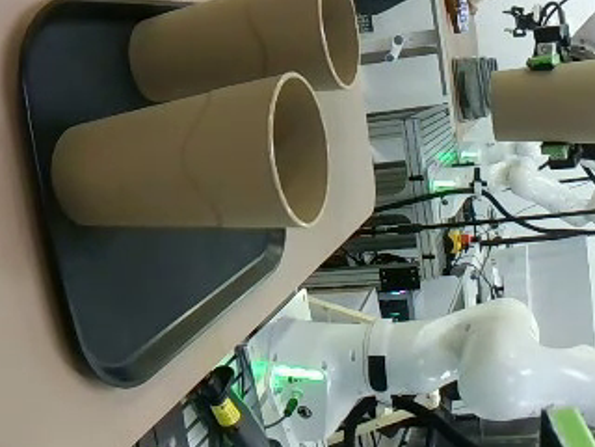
Prompt: Estimate how far from the lens point x=4, y=270 is. Use millimetres. Leave out the unit.
Response: 370

Prompt: distance the tray seen at x=157, y=326 and point x=4, y=270
Use millimetres. Leave out the unit.
Response: 169

Prompt: Please tell me whether the tray seen at x=157, y=326 or point x=395, y=170 is farther from the camera.
Response: point x=395, y=170

Prompt: camera to point x=220, y=256 distance pls
Use millimetres. Leave out the unit.
Response: 625

